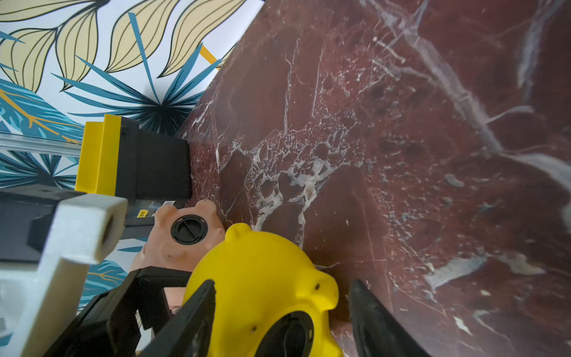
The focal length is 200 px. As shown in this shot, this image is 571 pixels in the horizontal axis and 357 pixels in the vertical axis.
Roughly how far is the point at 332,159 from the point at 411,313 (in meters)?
0.118

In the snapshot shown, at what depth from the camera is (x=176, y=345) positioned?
6.3cm

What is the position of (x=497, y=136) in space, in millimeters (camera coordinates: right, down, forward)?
(119, -20, 110)

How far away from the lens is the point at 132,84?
447 millimetres

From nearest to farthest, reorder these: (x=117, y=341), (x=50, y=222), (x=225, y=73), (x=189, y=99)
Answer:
(x=50, y=222) < (x=117, y=341) < (x=225, y=73) < (x=189, y=99)

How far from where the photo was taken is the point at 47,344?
0.105m

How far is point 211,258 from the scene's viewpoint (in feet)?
0.467

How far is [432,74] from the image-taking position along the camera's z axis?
134 mm

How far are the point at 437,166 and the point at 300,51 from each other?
0.588 ft

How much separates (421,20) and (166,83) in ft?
1.586

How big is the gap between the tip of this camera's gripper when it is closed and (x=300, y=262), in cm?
3.8

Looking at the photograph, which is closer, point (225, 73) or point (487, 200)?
point (487, 200)

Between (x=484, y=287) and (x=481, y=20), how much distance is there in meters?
0.142

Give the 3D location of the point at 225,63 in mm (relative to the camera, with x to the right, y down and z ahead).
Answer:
(-102, -194, 373)

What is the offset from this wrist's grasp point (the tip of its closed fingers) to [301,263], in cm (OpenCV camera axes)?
(1.3, 0.3, 3.6)

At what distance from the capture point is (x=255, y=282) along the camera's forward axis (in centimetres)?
11.3

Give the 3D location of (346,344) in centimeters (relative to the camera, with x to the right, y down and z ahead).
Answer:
(5.3, 12.6, 16.0)

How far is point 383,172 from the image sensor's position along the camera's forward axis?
15.1 centimetres

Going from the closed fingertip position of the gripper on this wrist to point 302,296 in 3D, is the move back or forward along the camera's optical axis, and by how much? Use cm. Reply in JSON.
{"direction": "forward", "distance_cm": 2.0}

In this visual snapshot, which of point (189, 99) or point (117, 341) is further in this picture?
point (189, 99)

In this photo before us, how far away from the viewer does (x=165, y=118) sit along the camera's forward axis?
0.565 meters

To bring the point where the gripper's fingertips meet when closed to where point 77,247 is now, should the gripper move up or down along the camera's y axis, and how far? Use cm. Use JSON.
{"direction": "up", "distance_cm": 1.7}

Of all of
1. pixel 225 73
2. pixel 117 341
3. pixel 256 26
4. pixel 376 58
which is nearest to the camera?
pixel 117 341

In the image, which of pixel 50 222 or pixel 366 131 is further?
pixel 366 131

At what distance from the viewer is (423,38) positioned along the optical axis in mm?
140

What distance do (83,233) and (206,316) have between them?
7.5 centimetres

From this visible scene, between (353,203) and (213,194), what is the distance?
26.3 centimetres
